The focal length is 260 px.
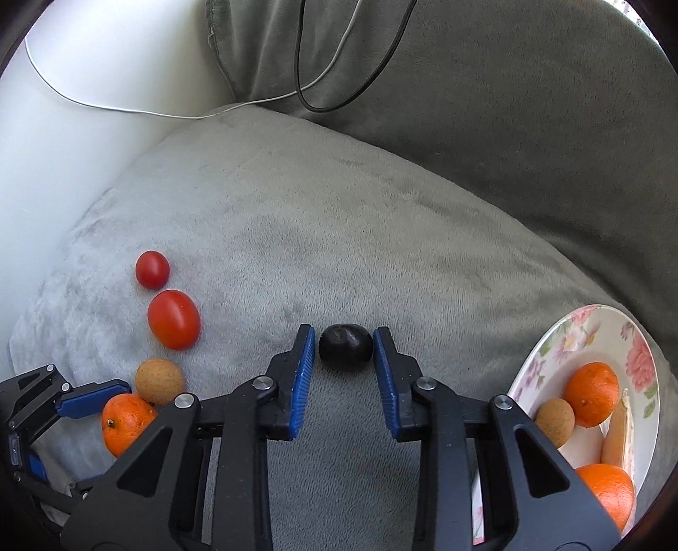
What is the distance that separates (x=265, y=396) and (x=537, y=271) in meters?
0.172

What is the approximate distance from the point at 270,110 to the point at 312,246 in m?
0.197

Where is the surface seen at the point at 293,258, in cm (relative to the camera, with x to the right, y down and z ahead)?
(-2.7, -0.5, 14.9)

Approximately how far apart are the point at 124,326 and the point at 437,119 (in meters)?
0.272

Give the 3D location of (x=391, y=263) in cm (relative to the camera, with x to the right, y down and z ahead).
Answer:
(2.9, -0.2, 14.5)

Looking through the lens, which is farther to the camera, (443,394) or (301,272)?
(301,272)

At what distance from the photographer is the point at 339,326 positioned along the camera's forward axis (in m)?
0.111

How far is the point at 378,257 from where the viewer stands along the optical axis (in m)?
0.148

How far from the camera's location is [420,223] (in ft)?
0.523

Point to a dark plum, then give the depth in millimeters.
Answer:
(345, 345), 106 millimeters

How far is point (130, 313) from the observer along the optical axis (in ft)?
0.430

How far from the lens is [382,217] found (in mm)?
163

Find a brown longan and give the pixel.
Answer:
[555,421]

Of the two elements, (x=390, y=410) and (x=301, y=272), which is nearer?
(x=390, y=410)

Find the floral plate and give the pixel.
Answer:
(644, 352)

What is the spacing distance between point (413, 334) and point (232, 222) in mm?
134

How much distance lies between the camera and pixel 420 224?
0.520 feet

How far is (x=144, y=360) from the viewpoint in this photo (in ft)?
0.382

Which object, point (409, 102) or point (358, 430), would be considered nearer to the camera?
point (358, 430)

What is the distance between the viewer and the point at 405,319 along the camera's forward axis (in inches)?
5.06
